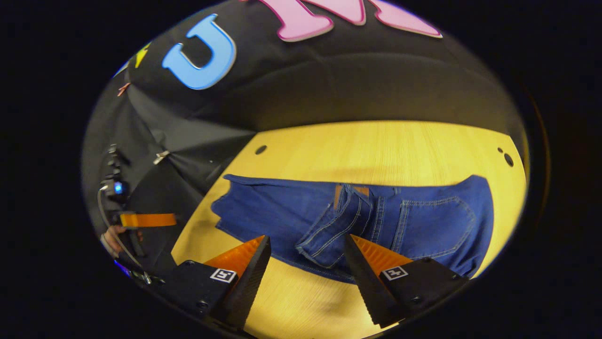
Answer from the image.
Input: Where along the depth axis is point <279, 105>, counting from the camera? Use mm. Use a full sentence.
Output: The range from the camera to point <279, 105> is 439mm.
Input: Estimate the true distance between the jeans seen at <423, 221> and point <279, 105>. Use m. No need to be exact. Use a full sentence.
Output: The actual distance between the jeans seen at <423, 221> and point <279, 105> is close to 0.50m.
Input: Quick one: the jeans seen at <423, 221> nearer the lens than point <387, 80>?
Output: Yes.
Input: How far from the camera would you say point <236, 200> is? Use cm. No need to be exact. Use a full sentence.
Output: The estimated depth of point <236, 200> from the camera is 38cm.
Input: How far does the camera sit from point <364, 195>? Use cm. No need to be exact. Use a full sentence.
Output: From the viewpoint of this photo, point <364, 195> is 23cm away.
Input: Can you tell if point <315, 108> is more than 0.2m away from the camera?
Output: Yes.
